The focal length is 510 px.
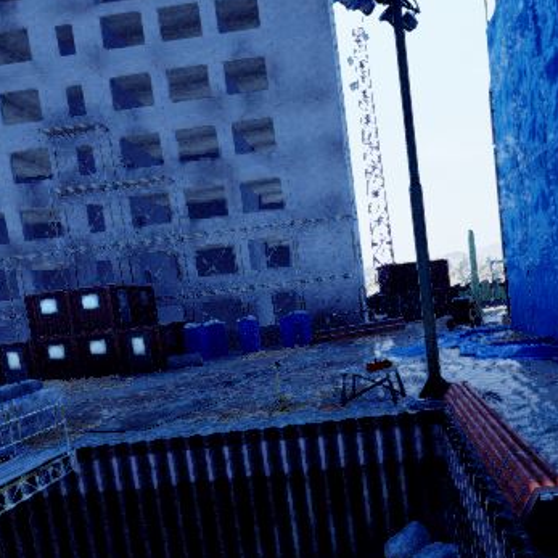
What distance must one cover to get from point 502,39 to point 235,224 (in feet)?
67.0

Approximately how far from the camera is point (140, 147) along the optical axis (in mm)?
43823

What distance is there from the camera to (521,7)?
21.7m

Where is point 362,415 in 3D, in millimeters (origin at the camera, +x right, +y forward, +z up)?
(2235, 13072, -3644)

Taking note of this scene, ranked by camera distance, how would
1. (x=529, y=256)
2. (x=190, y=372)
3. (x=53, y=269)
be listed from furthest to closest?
1. (x=53, y=269)
2. (x=190, y=372)
3. (x=529, y=256)

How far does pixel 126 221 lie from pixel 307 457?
3004 centimetres

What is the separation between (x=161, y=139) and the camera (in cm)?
3915

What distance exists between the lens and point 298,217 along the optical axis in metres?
37.2

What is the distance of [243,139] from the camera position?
43473 millimetres

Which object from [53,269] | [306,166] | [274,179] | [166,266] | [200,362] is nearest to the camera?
[200,362]

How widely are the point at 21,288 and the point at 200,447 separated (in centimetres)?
3194

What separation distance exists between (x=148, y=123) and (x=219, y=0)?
31.1ft

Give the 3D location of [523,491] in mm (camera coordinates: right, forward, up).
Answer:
(2998, 5667, -2606)

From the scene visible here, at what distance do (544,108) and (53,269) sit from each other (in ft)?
140

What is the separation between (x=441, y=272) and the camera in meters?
46.0

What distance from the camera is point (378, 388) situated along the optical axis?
16296 millimetres

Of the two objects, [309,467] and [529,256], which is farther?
[529,256]

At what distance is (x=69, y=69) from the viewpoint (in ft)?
133

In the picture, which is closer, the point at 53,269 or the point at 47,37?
the point at 47,37

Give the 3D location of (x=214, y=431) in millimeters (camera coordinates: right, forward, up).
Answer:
(-1659, 13768, -4153)

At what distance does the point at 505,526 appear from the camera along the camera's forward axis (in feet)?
19.5

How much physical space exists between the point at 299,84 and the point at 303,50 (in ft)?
7.18

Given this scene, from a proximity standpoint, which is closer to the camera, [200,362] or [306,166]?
[200,362]
